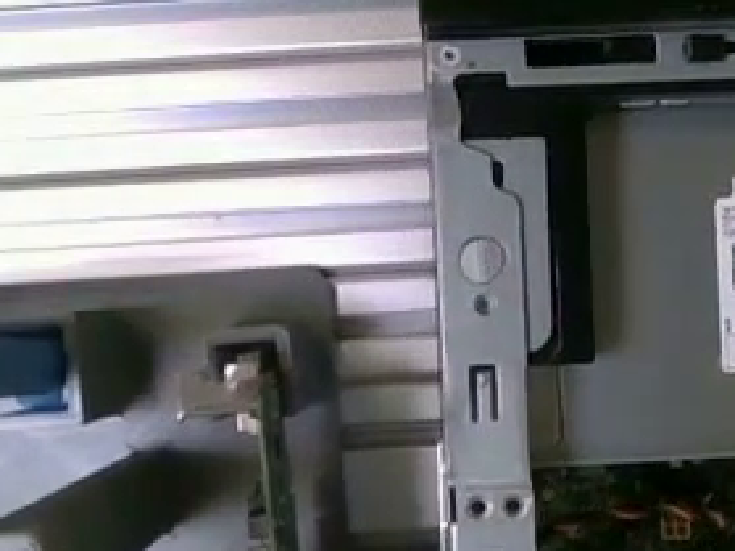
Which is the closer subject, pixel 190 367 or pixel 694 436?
pixel 694 436

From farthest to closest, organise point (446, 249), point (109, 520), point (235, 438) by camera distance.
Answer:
point (235, 438) → point (109, 520) → point (446, 249)

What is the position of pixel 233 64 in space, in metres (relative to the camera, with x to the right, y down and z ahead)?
(-0.048, -0.076, 0.385)

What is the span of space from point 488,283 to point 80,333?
7.35 inches

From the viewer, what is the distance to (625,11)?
21.0 centimetres

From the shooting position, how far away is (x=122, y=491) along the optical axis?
0.328 m

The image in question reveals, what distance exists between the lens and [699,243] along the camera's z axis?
218 millimetres

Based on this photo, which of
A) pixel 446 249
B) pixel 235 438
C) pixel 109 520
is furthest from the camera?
pixel 235 438

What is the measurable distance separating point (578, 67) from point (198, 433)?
0.714 ft

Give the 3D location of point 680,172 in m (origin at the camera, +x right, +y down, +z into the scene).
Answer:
(0.067, -0.022, 0.219)

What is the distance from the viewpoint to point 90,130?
38.8cm

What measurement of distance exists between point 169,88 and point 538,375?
21.8cm

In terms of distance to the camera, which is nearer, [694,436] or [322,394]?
[694,436]

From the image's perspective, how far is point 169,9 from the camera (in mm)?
387

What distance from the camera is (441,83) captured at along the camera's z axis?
0.213 meters

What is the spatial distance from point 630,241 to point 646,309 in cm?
1.5

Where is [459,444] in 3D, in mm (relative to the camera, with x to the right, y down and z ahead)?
(19, 34, 206)

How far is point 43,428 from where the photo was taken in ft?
1.243

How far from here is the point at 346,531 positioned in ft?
1.238

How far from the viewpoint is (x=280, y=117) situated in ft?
1.257

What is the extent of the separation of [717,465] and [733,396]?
0.147 m

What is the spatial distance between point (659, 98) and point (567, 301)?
0.048 metres

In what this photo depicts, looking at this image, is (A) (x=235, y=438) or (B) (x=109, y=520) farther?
(A) (x=235, y=438)
